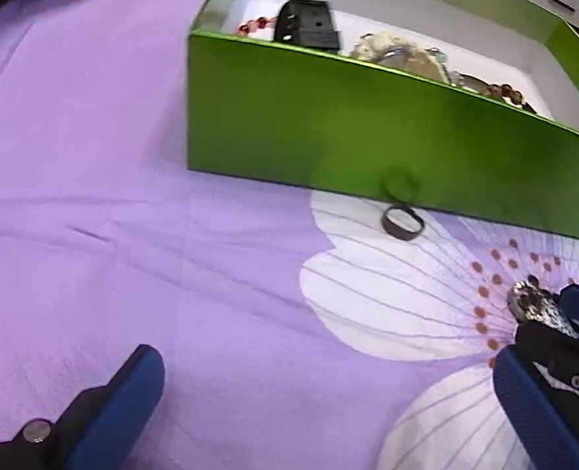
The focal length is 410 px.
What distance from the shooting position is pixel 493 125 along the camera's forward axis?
0.147 meters

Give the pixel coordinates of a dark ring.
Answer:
(403, 221)

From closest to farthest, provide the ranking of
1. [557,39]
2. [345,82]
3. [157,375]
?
[157,375] → [345,82] → [557,39]

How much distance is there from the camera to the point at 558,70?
279mm

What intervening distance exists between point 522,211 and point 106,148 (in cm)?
22.0

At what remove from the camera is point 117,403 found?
3.41 inches

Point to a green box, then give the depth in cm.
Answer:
[393,131], 15.7 cm

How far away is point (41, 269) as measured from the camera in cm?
14.5

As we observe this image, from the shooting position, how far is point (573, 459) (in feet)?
0.191

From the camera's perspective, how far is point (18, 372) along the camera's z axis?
0.121 m

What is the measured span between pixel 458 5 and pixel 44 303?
0.357m

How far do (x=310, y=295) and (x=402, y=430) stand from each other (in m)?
0.066

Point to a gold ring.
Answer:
(535, 305)

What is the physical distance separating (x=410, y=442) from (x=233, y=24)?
242mm

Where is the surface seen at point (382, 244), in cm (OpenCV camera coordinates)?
(4.3, 0.5, 18.3)

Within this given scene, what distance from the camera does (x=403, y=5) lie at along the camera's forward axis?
0.952ft

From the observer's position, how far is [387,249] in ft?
0.597

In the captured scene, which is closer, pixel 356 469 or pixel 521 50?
pixel 356 469

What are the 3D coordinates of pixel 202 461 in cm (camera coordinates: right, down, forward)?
(-3.1, 7.7, 12.1)

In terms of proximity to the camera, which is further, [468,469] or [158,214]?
[158,214]
